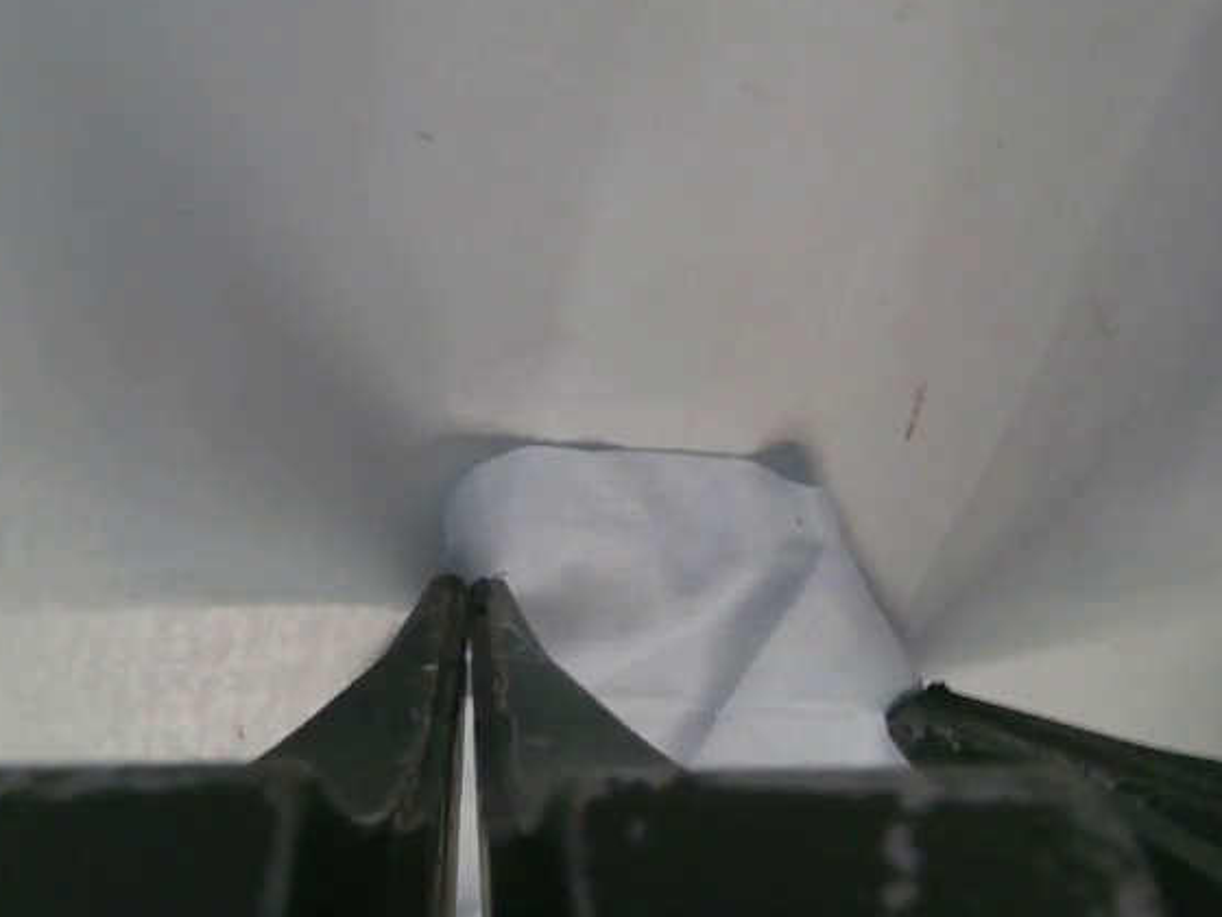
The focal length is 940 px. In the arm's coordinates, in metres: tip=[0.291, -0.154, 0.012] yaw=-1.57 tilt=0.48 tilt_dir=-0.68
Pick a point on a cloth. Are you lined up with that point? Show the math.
Cloth: pixel (675, 562)
Spot straight below the gripper: (462, 584)
Gap right in the picture ≈ 0.038 m
Gap up in the picture ≈ -0.002 m
Picture right, in the arm's axes = (cos(yaw), sin(yaw)) = (cos(-1.57), sin(-1.57)) = (0.001, -1.000)
Picture up, in the arm's axes = (-sin(yaw), cos(yaw)) = (1.000, 0.001)
Move = gap right × picture right + gap up × picture up = 0.038 × (0.001, -1.000) + (-0.002) × (1.000, 0.001) = (-0.002, -0.038) m
Goal = tip + move = (0.291, -0.154) + (-0.002, -0.038) = (0.289, -0.192) m
Length of the move = √((-0.002)² + (-0.038)²) = 0.038 m
Lined up (within 0.02 m)? 0.038 ≥ 0.02, so no
